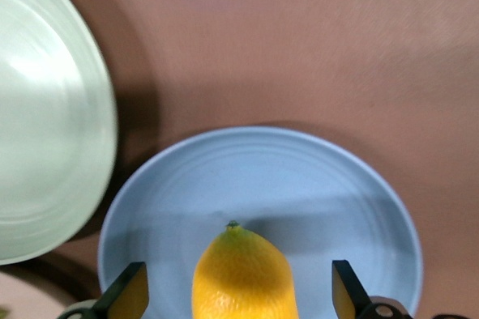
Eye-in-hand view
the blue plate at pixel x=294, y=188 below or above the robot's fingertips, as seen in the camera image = above
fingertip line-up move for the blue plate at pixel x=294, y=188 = 3.2 cm to the right / 3.3 cm up
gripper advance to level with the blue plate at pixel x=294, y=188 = 3.4 cm
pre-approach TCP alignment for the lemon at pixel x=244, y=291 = 0.2 cm to the right / 1.1 cm down
